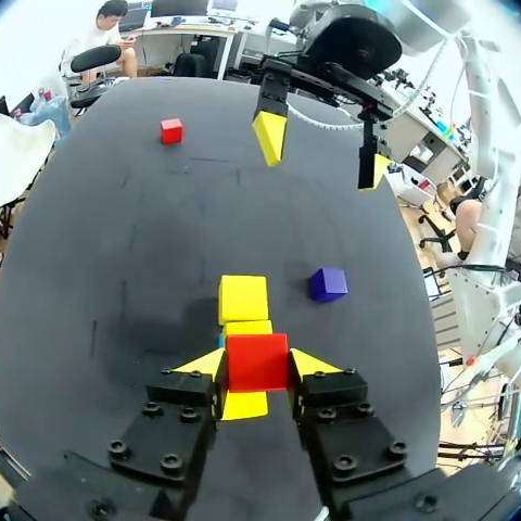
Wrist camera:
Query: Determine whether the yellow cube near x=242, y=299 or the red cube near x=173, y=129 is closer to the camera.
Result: the yellow cube
